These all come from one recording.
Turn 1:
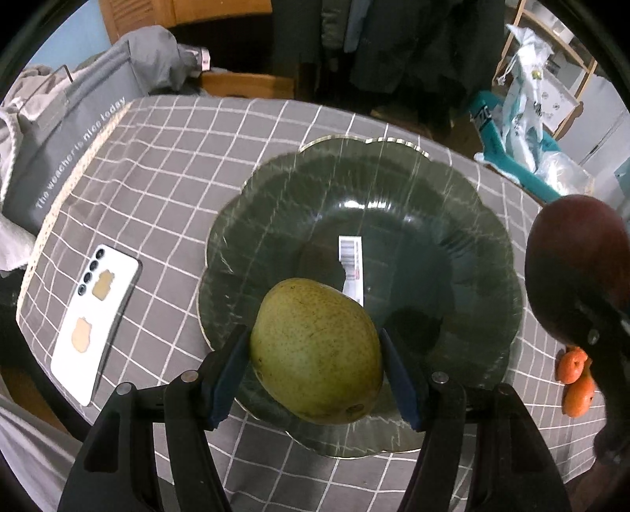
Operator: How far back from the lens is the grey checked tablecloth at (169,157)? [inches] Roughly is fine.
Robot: 9 inches
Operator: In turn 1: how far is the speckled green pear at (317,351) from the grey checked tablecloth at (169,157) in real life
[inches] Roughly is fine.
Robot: 11 inches
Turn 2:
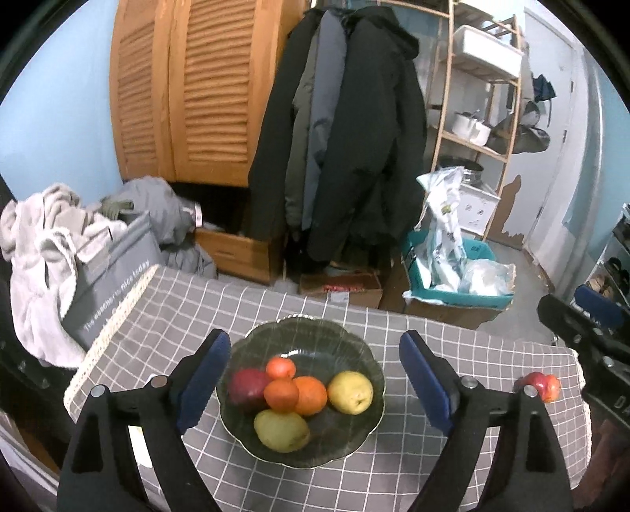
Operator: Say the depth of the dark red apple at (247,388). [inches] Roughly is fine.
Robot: 11 inches
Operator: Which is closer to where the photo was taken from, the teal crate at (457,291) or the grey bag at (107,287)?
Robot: the grey bag
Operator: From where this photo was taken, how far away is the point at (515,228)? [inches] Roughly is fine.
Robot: 56 inches
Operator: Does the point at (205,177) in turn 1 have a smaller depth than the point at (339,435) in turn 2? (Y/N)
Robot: Y
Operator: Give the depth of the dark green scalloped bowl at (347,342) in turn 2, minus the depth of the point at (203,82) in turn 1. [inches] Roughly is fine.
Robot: -7 inches
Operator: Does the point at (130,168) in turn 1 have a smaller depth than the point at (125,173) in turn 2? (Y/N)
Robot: Y
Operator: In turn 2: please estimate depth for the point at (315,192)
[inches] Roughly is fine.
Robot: 23 inches
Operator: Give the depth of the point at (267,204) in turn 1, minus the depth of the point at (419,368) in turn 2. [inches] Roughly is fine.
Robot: 4 inches
